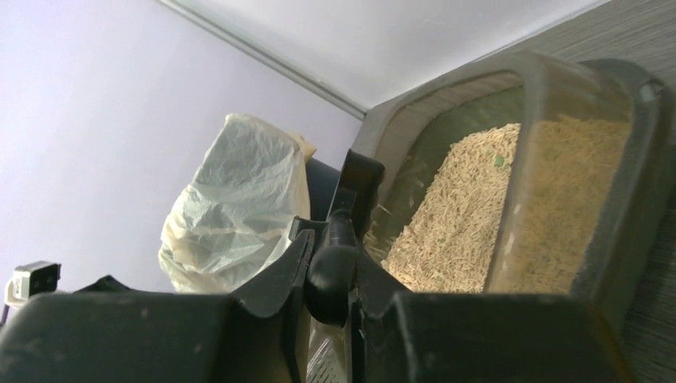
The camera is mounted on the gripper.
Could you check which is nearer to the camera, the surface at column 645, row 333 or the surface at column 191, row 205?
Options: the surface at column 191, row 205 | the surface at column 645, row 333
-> the surface at column 645, row 333
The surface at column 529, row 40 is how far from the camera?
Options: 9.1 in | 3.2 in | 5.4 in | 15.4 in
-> 15.4 in
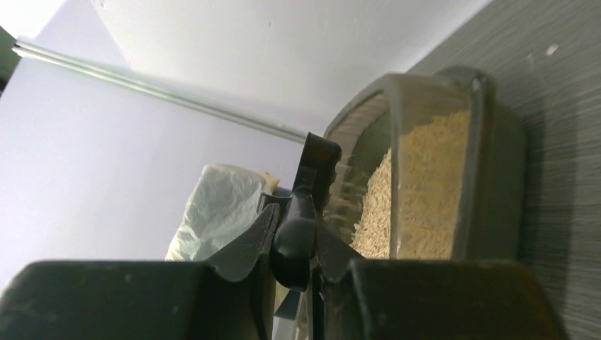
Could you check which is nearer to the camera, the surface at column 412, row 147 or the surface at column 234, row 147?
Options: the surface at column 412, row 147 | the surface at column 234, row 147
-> the surface at column 412, row 147
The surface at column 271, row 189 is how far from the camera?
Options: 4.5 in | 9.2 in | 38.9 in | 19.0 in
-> 19.0 in
